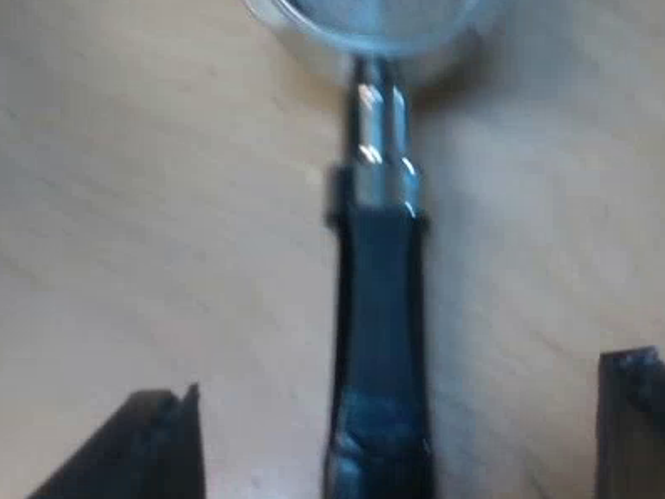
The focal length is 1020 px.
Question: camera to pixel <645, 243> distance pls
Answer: Roughly 27.0 centimetres.

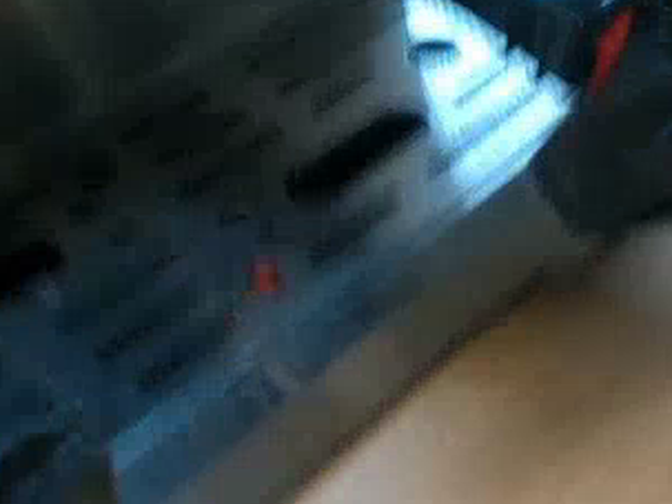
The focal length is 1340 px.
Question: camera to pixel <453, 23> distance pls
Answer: Roughly 45.4 centimetres.

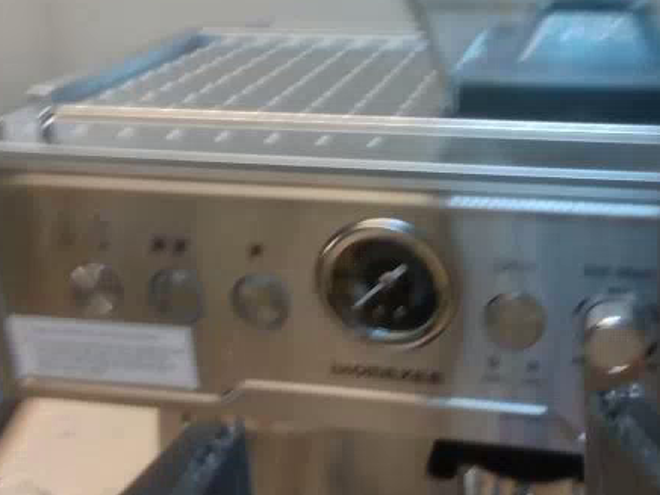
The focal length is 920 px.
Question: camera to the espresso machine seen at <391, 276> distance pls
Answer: Roughly 29.6 centimetres.

